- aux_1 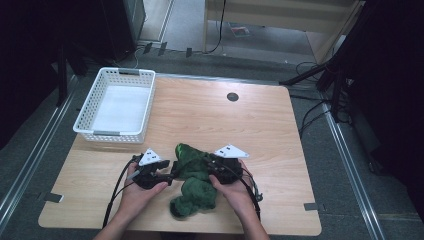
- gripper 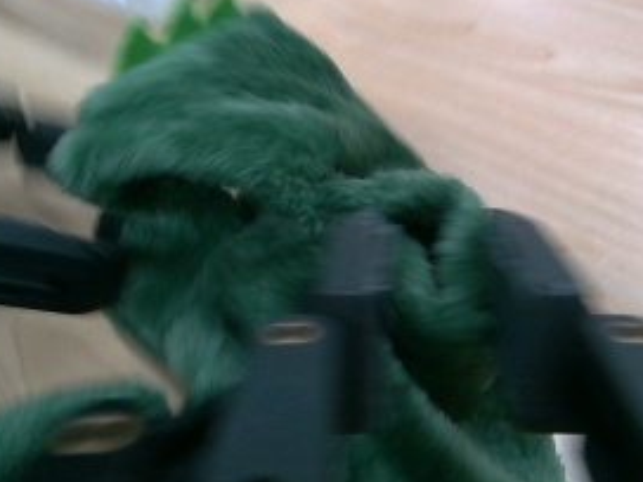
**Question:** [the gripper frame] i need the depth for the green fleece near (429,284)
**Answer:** I'd estimate 114 mm.

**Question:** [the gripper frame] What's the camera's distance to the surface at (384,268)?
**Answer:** It's 86 mm away.

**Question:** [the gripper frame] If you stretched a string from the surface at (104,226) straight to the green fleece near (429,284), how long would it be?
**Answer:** Looks like 93 mm.

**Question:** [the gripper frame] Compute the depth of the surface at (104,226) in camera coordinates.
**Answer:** Around 152 mm.

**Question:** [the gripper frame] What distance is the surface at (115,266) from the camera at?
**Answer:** Maybe 132 mm.

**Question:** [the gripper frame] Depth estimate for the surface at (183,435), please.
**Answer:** Approximately 65 mm.

